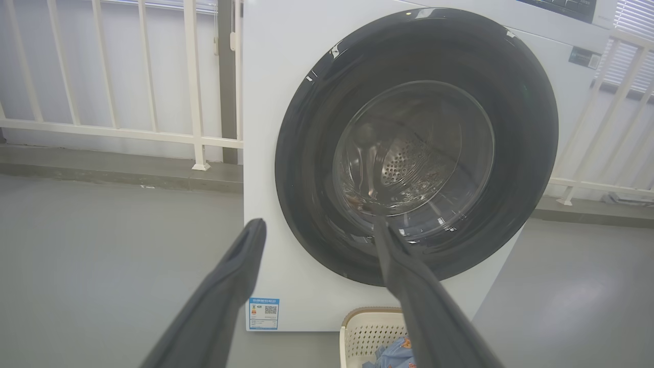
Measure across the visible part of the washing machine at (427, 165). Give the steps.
True span ≈ 53.7 cm
Endpoints: (244, 165), (552, 165)
Span in the image = 552 - 244 = 308 px
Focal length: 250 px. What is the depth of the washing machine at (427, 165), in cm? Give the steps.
Distance from the camera = focal length * true span / span in the image = 250 * 53.7 / 308 = 43.6 cm
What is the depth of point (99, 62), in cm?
110.9
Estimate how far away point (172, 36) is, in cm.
110.6
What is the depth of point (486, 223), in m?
0.49
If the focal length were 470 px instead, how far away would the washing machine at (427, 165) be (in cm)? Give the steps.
Distance from the camera = focal length * true span / span in the image = 470 * 53.7 / 308 = 81.9 cm
